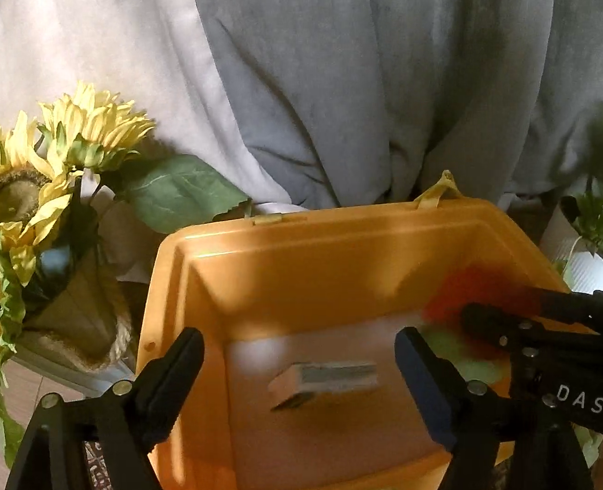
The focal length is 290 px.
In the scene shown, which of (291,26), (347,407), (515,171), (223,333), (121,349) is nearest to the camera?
(291,26)

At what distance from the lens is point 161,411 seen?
0.229 feet

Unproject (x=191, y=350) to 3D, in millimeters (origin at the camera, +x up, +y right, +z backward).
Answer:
(-40, -42, -98)

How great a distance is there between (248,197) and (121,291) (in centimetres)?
12.7

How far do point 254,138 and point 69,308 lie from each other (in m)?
0.26

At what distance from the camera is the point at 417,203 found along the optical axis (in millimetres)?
220

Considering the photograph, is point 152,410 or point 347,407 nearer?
point 152,410

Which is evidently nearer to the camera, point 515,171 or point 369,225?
point 369,225

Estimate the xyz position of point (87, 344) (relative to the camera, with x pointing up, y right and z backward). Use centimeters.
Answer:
(-7.0, -15.3, -15.1)

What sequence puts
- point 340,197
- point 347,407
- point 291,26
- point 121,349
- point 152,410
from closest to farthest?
point 152,410 < point 291,26 < point 121,349 < point 347,407 < point 340,197

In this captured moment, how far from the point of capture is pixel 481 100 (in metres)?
0.19

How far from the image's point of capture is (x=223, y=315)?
0.785 feet

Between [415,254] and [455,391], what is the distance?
0.18 m

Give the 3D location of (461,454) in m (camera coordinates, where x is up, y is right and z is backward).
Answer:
(-0.051, 0.040, -0.047)

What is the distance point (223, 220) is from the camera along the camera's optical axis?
223 mm

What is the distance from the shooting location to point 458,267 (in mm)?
260

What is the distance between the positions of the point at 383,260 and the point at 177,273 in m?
0.16

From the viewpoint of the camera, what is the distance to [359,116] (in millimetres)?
220

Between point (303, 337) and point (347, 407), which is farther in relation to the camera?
point (303, 337)

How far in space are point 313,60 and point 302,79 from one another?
21 mm

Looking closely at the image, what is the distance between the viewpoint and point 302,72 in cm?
19.7

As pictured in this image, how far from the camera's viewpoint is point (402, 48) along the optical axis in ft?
0.60

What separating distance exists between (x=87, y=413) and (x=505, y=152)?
0.35m
